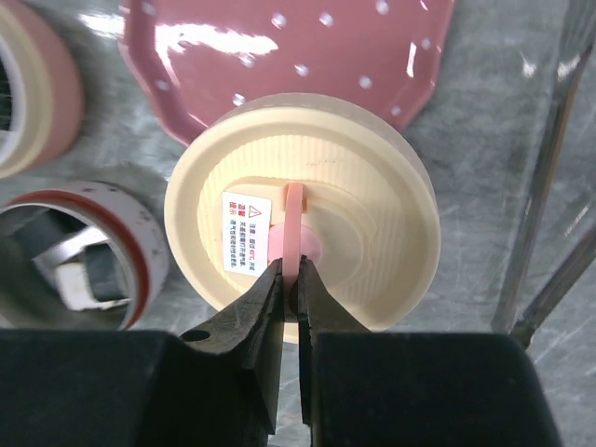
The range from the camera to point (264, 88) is 24 cm.
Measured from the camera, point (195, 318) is 31 cm away.
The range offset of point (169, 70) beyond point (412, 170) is 11 cm.
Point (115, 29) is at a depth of 24 cm.
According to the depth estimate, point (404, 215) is 14 cm from the camera.
